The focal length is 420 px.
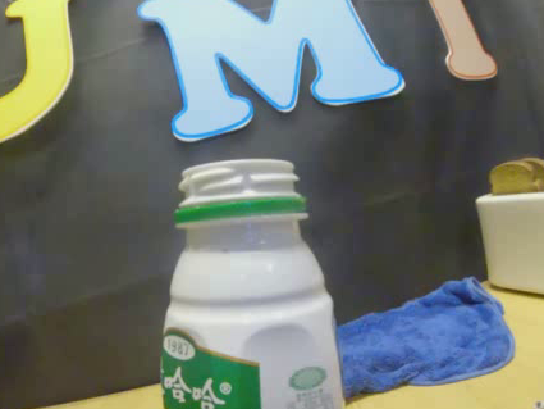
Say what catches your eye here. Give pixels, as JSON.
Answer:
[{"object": "uncapped water bottle", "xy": [251, 380]}]

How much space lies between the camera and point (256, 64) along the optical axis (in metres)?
0.625

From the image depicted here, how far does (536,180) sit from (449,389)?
0.370 meters

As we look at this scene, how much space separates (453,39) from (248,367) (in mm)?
812

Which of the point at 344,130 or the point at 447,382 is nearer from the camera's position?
the point at 447,382

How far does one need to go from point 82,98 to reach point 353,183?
443 mm

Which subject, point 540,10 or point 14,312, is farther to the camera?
point 540,10

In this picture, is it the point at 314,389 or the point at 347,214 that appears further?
the point at 347,214

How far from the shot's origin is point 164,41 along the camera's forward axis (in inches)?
23.84

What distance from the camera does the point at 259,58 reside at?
627 millimetres

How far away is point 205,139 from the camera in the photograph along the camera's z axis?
602 mm

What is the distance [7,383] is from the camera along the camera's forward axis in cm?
51.4

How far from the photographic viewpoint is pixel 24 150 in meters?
0.543

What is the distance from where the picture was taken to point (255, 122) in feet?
2.022

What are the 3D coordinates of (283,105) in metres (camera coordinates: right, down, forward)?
(0.018, -0.174, 0.626)

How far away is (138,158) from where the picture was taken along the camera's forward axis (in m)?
0.581

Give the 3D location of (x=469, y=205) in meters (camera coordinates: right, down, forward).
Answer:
(0.346, -0.009, 0.675)

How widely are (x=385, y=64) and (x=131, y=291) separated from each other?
0.586 metres
